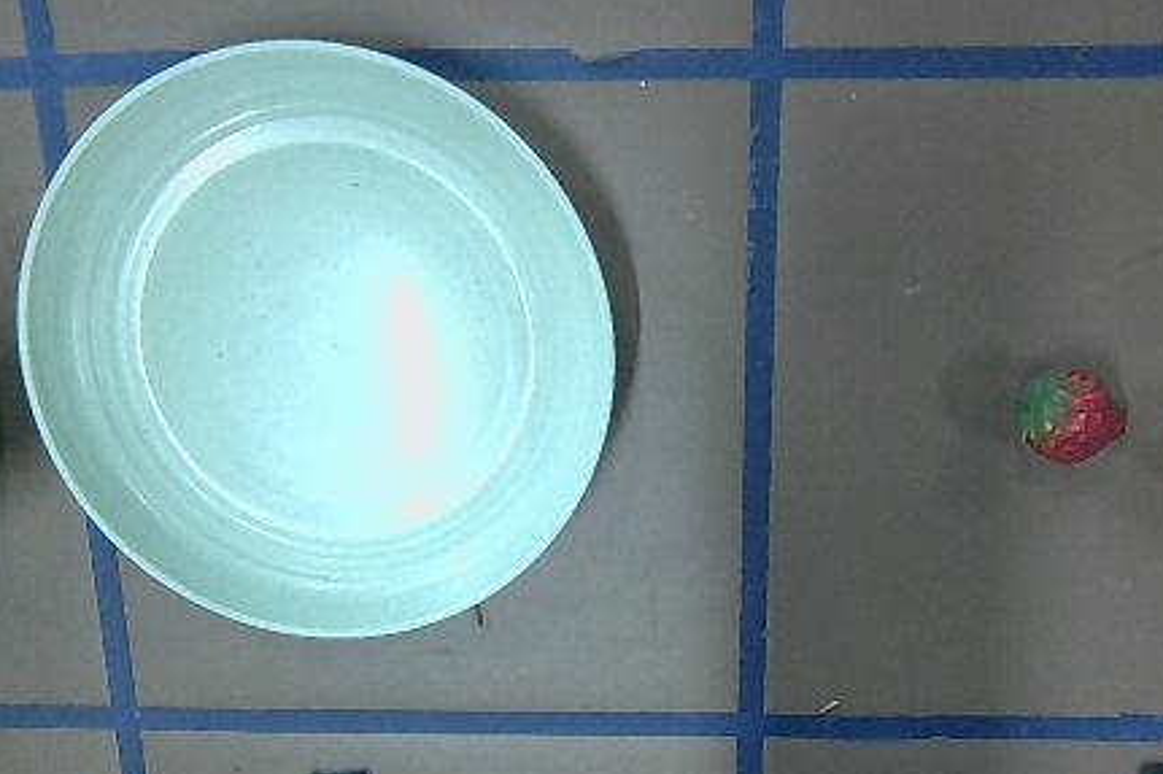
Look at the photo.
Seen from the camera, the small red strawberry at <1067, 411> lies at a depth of 41.0 cm.
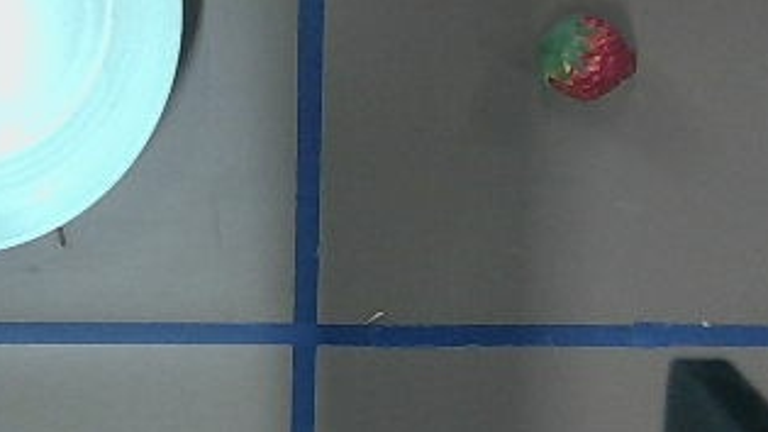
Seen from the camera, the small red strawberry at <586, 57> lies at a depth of 41.8 cm.
